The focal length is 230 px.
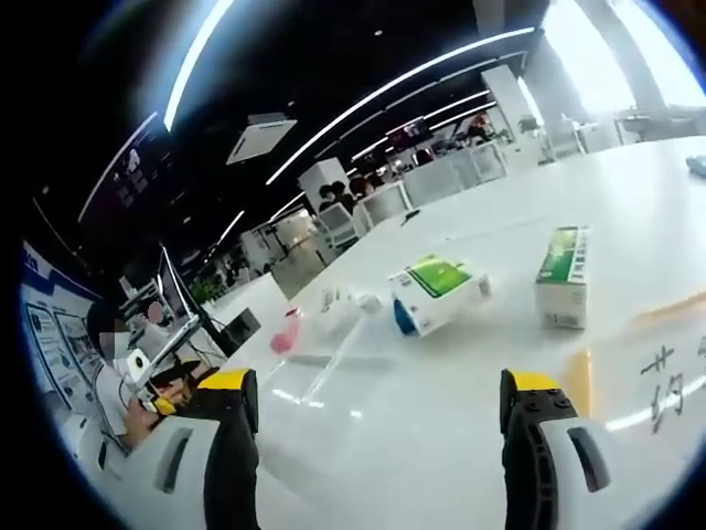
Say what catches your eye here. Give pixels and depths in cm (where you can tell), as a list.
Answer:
- green-and-white box (436,289): 24.1 cm
- seated person (110,381)

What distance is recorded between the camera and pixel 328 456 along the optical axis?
16.8cm

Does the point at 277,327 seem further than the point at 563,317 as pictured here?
Yes

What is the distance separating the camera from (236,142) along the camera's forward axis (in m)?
2.517

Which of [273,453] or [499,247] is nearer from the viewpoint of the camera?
[273,453]

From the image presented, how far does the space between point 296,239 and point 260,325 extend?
3448mm

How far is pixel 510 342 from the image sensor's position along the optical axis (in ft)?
0.645

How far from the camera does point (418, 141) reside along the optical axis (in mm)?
2995

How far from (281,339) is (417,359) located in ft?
0.954

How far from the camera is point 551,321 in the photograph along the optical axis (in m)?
0.177

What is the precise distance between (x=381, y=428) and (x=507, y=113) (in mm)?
6094

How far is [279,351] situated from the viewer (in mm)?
419

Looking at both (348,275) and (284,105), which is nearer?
(348,275)

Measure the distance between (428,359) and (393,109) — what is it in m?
5.575

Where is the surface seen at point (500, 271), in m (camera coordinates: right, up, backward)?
(0.181, -0.003, -0.314)

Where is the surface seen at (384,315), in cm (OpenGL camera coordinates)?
(1.0, -7.4, -37.2)

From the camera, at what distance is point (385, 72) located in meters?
2.826

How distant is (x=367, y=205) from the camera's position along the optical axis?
2137 mm
